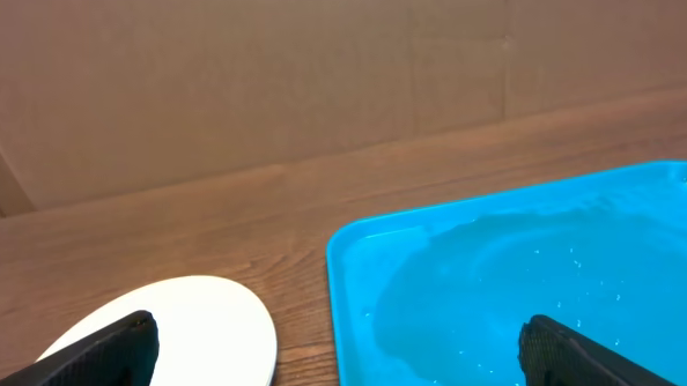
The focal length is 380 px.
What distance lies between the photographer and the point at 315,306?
0.33 meters

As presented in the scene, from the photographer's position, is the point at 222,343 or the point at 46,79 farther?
the point at 46,79

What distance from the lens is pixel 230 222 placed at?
48.1 centimetres

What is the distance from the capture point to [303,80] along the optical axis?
576 millimetres

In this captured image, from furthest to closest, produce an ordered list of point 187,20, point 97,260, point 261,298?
point 187,20
point 97,260
point 261,298

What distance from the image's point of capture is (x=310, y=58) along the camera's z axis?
563 millimetres

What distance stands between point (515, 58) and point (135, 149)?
62.0 cm

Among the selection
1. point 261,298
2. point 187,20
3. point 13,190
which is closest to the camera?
point 261,298

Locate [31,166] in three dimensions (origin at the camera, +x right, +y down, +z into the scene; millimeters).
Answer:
(-506, -42, 600)

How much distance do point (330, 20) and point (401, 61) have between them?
0.12 m

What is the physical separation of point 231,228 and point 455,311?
0.953 feet

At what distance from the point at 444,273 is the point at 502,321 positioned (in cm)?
6.7

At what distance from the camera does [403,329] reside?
288 mm

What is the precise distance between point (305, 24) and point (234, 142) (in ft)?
0.70

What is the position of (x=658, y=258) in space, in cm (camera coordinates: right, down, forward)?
(26.1, 5.4, 30.9)

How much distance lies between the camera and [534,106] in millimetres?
628

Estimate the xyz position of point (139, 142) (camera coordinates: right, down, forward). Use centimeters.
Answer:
(-32.7, -8.0, 59.7)

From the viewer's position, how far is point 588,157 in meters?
0.47

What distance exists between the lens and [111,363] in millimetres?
75

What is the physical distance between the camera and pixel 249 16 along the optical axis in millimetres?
530

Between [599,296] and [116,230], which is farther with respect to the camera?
[116,230]

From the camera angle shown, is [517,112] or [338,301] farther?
[517,112]

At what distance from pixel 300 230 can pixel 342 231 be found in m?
0.07
